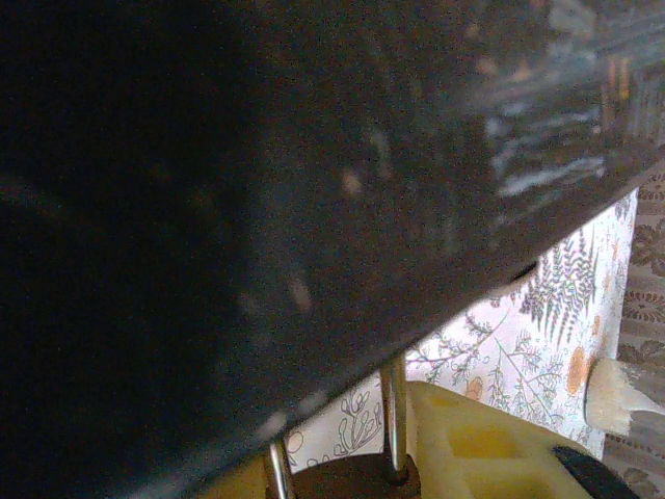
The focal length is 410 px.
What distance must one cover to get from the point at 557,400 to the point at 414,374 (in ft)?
0.657

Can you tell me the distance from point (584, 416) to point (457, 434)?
371 mm

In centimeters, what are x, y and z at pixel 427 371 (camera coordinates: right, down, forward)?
(4.0, 5.4, 17.8)

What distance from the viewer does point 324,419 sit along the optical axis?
0.137m

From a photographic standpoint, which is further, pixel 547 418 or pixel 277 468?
pixel 547 418

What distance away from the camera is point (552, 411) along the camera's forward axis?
11.79 inches

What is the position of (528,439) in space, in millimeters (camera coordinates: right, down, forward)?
(30, 30, 63)

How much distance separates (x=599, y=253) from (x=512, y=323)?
170 millimetres

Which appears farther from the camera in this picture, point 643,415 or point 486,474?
point 643,415

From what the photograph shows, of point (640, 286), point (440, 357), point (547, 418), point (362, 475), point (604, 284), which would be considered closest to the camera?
point (362, 475)

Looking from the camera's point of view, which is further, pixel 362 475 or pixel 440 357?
pixel 440 357

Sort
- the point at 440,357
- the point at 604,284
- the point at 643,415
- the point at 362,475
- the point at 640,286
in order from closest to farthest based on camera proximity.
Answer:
the point at 362,475, the point at 440,357, the point at 643,415, the point at 604,284, the point at 640,286

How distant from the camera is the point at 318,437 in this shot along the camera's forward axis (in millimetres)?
136

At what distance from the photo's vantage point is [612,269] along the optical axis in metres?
0.384

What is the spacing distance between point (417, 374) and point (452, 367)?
29mm

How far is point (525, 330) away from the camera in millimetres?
249

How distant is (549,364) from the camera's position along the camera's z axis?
286 mm

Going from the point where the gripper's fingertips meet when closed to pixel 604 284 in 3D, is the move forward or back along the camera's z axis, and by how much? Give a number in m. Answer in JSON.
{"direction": "forward", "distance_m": 0.274}

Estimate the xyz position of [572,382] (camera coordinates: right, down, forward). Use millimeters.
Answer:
(192, 107, 326)

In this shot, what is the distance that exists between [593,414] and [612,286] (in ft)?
0.401

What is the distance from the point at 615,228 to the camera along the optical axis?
1.248ft

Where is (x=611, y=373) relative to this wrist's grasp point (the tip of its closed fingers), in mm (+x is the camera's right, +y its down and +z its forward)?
(239, 74, 256)

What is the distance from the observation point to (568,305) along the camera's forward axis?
0.996 feet

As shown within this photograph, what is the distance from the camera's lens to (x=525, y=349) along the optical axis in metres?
0.253

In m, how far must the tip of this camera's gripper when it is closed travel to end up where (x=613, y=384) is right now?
0.355

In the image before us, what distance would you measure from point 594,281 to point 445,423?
0.343 metres
